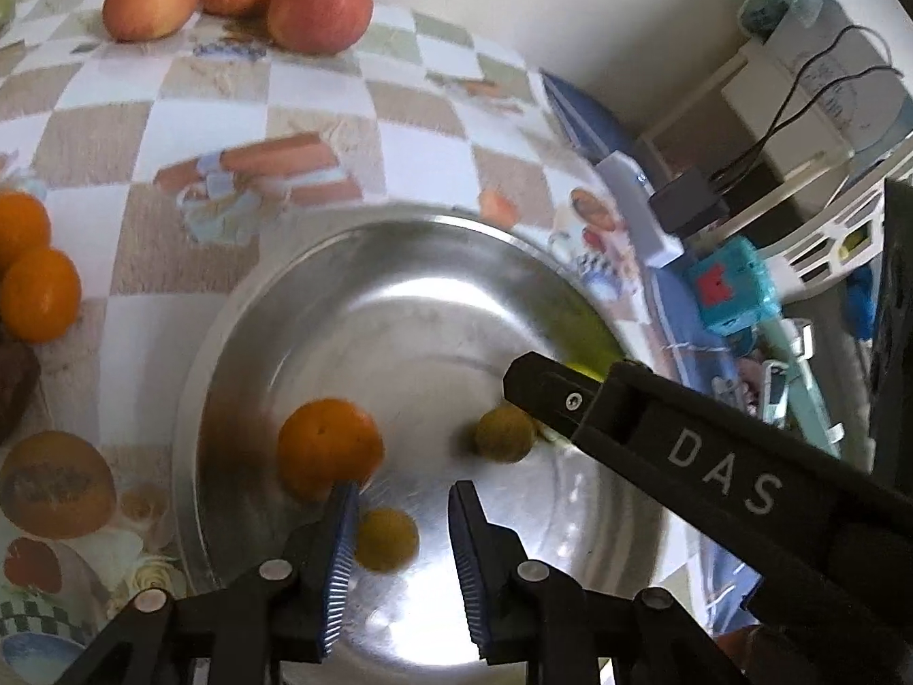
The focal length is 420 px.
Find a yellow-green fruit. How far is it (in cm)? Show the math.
Location: (502, 432)
Edge pixels: (478, 421), (531, 447)
Size in the image = sqrt((531 - 478)^2 + (447 - 421)^2) = 59 px
True size ≈ 2.6 cm
Distance = focal length * true size / size in the image = 420 * 2.6 / 59 = 18.5 cm
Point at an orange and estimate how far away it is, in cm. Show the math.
Location: (329, 441)
Edge pixels: (277, 469), (375, 424)
Size in the image = sqrt((375 - 277)^2 + (469 - 424)^2) = 108 px
True size ≈ 3.6 cm
Distance = focal length * true size / size in the image = 420 * 3.6 / 108 = 14.0 cm
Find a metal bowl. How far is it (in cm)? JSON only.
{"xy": [404, 312], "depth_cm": 18.9}
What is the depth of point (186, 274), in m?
0.155
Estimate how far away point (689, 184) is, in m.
0.266
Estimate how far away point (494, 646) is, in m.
0.064
